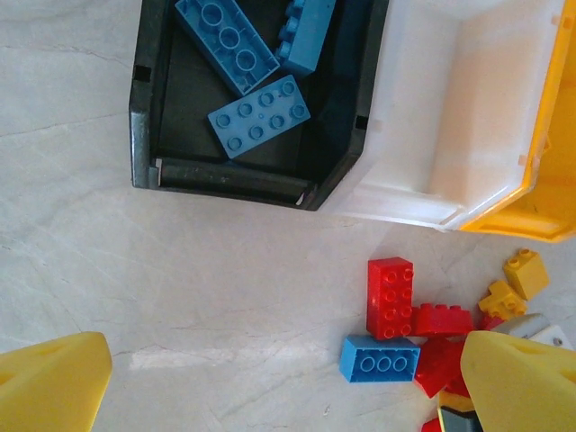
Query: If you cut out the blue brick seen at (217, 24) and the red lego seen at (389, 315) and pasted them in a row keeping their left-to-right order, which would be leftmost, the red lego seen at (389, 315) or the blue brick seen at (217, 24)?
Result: The blue brick
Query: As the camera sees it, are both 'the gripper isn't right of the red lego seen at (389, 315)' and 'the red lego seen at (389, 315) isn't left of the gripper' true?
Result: Yes
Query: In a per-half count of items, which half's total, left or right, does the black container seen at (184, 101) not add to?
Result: Right
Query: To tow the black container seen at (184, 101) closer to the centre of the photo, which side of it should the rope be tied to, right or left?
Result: Right
